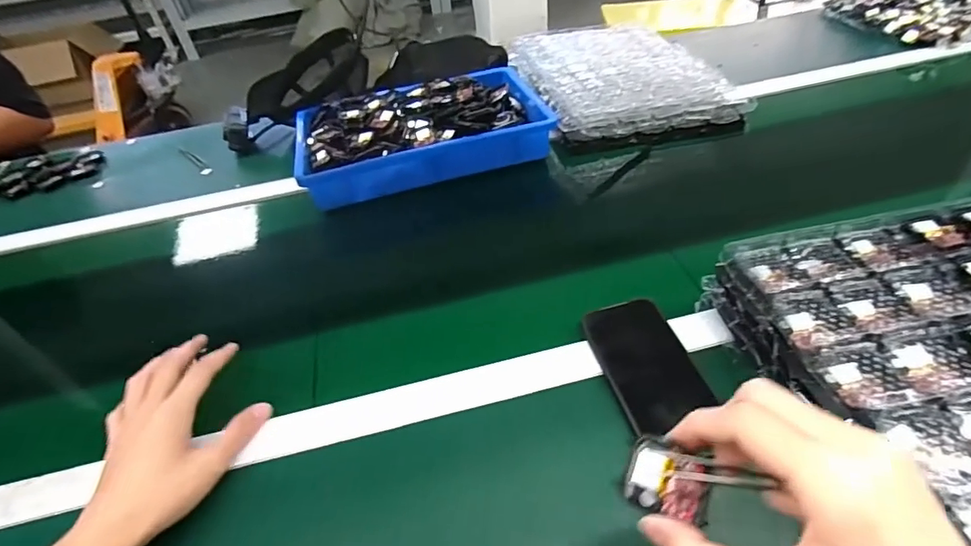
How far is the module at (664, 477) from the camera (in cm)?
26.2
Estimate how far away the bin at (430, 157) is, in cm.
76.9
